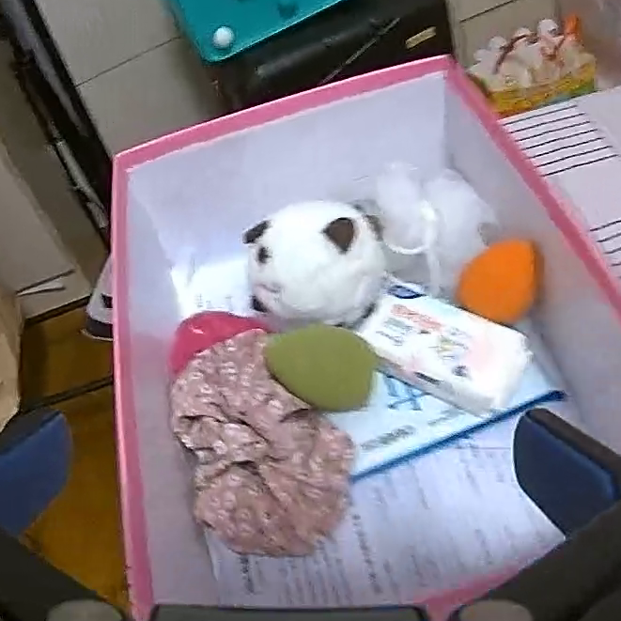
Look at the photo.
If the camera were level and pointing due south, would the wrapped tissue pack be toward the east or west?
west
If your gaze crosses the photo side to side and lands on the green sponge near [321, 368] later than the wrapped tissue pack, which edge is it heading toward, right or left?
left
